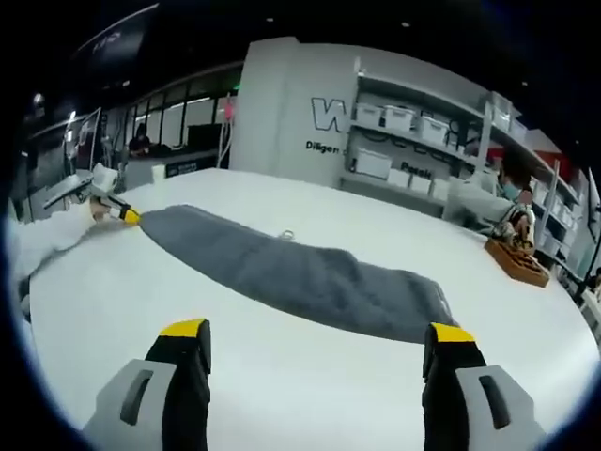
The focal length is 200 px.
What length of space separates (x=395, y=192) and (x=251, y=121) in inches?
86.23

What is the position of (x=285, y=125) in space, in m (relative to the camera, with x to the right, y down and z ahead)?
(-0.345, -1.488, 2.441)

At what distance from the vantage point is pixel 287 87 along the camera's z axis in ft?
7.185

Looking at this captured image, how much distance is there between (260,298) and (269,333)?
0.063 metres

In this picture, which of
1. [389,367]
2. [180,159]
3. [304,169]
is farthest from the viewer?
[304,169]

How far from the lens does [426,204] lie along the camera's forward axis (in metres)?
2.290

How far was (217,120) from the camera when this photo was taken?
3079 millimetres

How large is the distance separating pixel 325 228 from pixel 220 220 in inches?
11.03

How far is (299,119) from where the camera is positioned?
2.381 metres

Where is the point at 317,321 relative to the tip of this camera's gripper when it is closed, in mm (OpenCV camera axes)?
(-1, 66, 128)

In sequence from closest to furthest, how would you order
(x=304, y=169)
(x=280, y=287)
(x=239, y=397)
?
(x=239, y=397) → (x=280, y=287) → (x=304, y=169)

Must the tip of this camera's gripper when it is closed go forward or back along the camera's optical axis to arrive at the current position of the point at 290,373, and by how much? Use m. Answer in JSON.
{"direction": "forward", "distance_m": 0.052}

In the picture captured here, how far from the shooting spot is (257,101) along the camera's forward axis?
7.420 ft

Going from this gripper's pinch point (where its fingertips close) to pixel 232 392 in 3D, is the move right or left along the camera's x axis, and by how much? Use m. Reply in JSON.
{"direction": "left", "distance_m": 0.091}

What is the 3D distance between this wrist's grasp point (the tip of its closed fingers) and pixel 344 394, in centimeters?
12.6

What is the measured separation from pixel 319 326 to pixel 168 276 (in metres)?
0.259

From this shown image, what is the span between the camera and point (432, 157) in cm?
209.7

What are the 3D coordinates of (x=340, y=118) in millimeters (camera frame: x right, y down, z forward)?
(392, -1489, 2261)

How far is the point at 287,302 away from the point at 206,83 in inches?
175.48

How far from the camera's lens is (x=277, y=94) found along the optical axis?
2189mm

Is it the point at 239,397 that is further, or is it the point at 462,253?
the point at 462,253

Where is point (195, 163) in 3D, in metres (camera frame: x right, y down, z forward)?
(-1.541, -0.940, 2.252)

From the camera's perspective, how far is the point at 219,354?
0.182 metres

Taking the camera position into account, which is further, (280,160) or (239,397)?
(280,160)

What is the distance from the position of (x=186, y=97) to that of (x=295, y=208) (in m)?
4.512

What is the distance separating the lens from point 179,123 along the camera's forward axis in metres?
3.228
